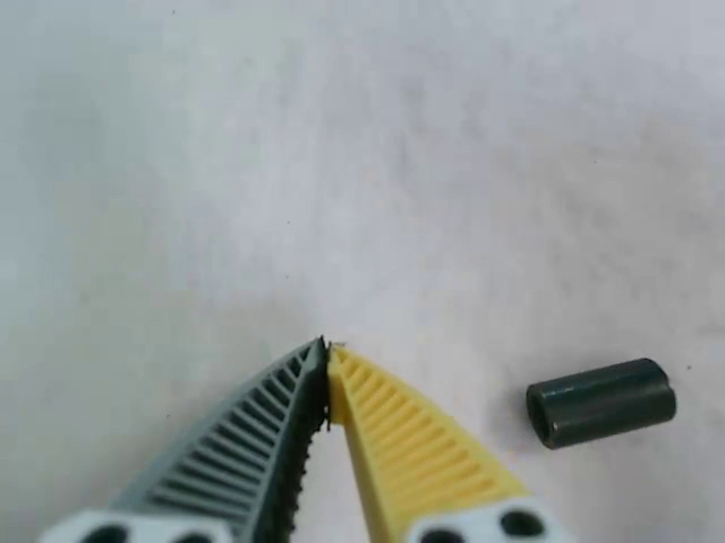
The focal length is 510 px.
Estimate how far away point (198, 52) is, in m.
0.182
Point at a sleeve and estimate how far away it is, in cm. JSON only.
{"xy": [602, 402], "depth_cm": 13.5}
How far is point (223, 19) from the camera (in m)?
0.185
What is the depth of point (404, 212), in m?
0.161
